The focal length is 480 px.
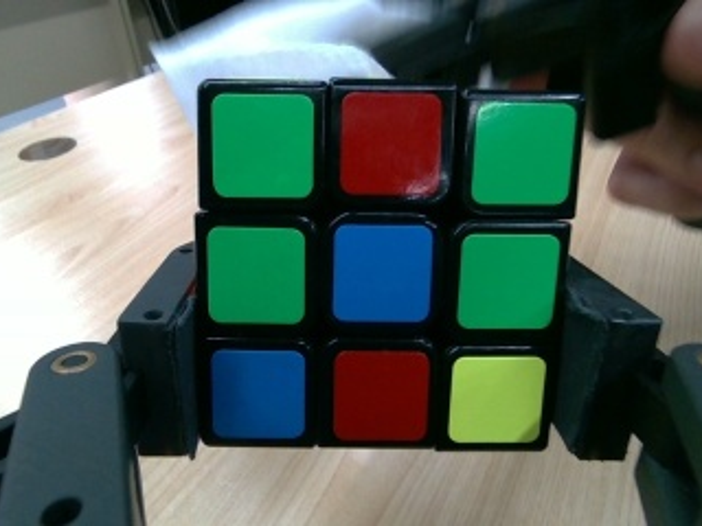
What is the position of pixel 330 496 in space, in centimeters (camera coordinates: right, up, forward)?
(-0.8, -8.1, 16.5)

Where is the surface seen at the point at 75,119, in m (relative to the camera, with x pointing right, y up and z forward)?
(-0.278, 0.145, 0.457)

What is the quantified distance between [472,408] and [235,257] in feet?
0.150

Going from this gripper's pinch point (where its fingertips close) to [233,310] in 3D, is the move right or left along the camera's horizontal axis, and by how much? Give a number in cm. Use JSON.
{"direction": "left", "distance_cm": 2.0}

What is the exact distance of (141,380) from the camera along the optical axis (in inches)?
2.72

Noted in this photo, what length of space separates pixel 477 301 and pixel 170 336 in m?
0.048

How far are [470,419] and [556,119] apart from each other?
0.049 metres

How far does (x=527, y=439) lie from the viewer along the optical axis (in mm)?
80

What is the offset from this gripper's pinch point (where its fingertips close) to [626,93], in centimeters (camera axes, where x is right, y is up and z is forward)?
(6.8, 4.5, 1.3)

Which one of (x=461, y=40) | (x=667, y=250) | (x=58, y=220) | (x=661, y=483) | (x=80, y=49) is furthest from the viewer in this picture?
(x=80, y=49)

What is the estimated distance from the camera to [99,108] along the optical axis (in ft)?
1.575

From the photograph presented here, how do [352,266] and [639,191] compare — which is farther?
[639,191]

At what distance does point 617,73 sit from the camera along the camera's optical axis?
0.122 m

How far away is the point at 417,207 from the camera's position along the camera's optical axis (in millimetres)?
76

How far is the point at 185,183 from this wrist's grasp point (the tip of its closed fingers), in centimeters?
27.4

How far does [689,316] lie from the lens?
0.234 metres

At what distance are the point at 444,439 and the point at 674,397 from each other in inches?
1.30

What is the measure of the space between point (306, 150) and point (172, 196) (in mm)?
289

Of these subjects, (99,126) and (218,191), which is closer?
(218,191)

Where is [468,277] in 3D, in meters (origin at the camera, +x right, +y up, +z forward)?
(0.018, -0.002, 0.078)

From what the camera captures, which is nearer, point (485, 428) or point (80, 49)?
point (485, 428)

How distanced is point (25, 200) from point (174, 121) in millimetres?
160

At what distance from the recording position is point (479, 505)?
16.3 cm

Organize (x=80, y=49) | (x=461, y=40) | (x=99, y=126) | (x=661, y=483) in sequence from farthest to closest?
(x=80, y=49), (x=99, y=126), (x=461, y=40), (x=661, y=483)

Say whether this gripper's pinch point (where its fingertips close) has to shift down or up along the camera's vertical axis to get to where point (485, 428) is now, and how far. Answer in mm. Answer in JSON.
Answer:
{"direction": "down", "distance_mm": 25}

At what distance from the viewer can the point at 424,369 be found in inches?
3.09

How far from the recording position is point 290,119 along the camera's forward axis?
0.071 m
